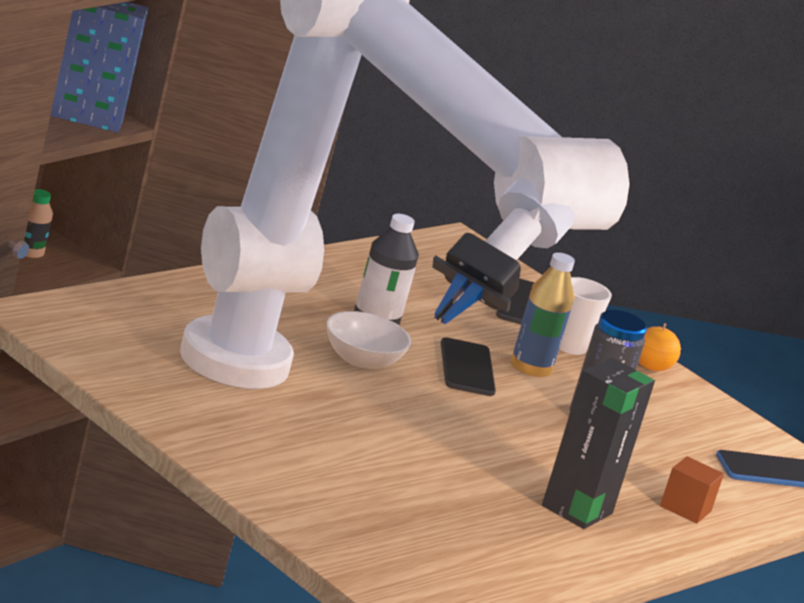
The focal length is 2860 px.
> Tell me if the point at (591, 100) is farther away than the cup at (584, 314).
Yes.
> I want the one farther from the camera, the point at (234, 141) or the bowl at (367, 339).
The point at (234, 141).
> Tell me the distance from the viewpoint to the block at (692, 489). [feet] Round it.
Approximately 12ft.
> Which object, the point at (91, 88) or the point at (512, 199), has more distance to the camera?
The point at (91, 88).
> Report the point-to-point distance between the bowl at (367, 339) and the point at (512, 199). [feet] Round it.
Approximately 2ft.
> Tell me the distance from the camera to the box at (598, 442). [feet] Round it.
Approximately 11ft.
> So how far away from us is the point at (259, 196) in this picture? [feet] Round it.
Approximately 12ft.
